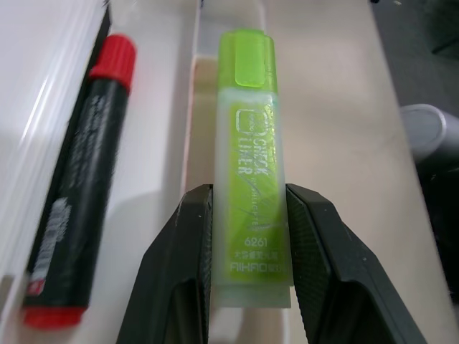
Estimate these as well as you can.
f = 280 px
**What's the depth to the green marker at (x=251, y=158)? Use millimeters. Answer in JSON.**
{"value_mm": 92}

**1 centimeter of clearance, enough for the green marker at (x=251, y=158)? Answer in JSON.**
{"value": false}

